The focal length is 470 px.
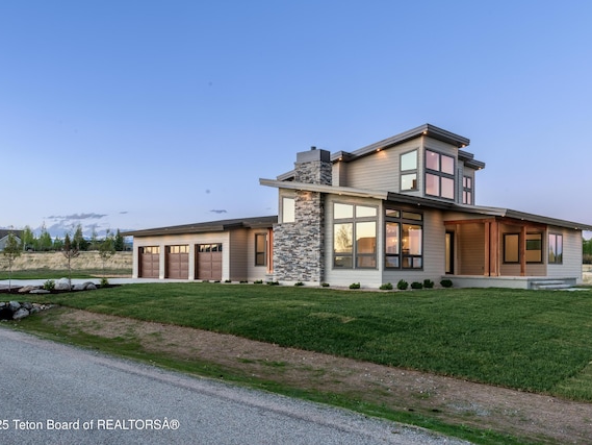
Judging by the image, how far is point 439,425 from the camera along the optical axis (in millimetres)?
5495

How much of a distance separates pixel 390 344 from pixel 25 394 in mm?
6749

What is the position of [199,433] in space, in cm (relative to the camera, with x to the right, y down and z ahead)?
(-93, 202, 451)

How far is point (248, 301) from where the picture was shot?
1498 centimetres

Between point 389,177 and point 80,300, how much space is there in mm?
14500

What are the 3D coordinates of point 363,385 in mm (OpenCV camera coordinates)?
(1163, 2789, 7997)

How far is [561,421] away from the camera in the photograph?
6.27 meters

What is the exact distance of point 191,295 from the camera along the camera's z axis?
1713 cm

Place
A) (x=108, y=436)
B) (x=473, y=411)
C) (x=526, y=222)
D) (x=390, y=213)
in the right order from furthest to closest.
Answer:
(x=526, y=222)
(x=390, y=213)
(x=473, y=411)
(x=108, y=436)

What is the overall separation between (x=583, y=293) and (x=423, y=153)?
8.66 m

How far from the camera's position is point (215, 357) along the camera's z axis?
9897mm

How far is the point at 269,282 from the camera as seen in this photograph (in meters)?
21.8

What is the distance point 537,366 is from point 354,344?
354 centimetres

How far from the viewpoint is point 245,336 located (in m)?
11.3

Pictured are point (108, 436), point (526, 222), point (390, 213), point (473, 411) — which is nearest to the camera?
point (108, 436)

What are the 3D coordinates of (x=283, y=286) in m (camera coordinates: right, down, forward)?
(-0.55, 2.82, 20.73)

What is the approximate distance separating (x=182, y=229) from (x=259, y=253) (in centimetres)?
542

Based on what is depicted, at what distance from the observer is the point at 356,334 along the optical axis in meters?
10.6

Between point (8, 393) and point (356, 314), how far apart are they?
805cm

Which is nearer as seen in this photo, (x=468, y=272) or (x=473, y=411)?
(x=473, y=411)

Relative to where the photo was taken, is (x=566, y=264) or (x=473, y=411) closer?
(x=473, y=411)

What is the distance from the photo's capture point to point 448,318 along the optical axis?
11.7m

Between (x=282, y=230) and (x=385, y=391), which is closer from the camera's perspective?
(x=385, y=391)
